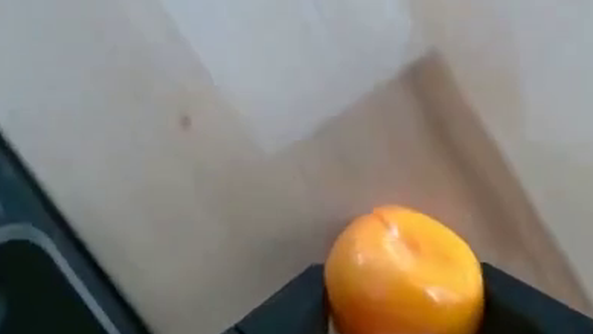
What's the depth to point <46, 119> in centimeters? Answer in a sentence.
I'd say 12.2 cm.
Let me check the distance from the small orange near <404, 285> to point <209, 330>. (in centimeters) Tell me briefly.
approx 5.9 cm
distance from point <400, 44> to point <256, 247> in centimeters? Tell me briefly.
5.5 cm or so.
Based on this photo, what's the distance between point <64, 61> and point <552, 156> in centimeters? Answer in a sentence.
They're about 10.9 cm apart.
